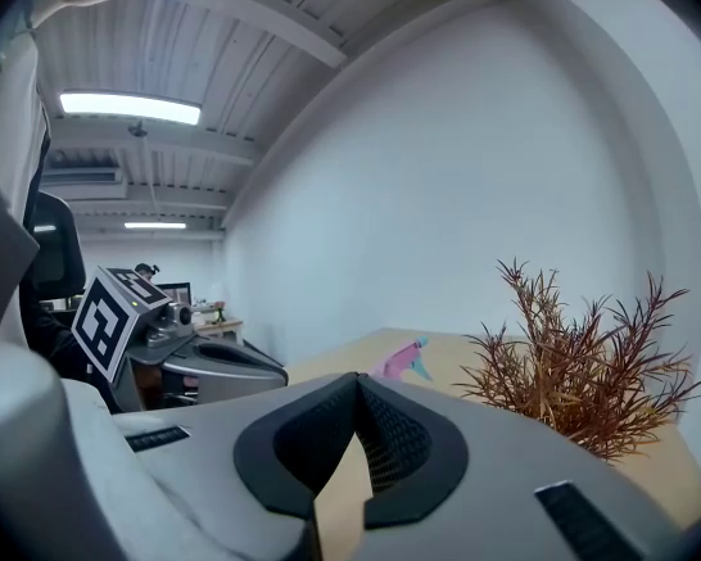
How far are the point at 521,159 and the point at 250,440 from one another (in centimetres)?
105.7

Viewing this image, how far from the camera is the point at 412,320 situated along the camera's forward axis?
0.981 m

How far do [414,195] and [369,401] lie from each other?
1.038 metres

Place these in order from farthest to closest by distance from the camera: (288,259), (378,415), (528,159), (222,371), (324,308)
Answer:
(288,259) → (324,308) → (528,159) → (222,371) → (378,415)

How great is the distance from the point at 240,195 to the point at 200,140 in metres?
1.178

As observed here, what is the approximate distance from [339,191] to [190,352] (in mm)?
1387

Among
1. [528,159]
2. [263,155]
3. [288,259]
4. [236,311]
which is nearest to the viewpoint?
[528,159]

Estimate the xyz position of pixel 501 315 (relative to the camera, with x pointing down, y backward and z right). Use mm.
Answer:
(151, -676, 626)

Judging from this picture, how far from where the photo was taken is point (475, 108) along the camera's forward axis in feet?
2.100

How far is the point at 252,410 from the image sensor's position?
6.6 cm

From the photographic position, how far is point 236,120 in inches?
76.80

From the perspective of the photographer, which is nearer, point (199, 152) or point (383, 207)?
point (383, 207)

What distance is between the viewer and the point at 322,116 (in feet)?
4.789

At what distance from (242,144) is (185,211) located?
2.965 m

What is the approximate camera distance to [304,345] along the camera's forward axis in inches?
69.54

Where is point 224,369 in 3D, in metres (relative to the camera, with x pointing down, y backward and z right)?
(0.072, -0.136, -0.102)

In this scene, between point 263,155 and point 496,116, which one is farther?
point 263,155

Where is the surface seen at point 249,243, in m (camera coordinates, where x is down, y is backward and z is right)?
(-0.537, -2.661, -1.486)

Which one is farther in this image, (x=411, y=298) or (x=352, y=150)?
(x=352, y=150)

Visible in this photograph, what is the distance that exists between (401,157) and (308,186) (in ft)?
3.056

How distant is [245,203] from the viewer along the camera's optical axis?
2833 millimetres

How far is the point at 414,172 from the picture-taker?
921mm

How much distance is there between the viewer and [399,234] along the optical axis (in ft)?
3.329
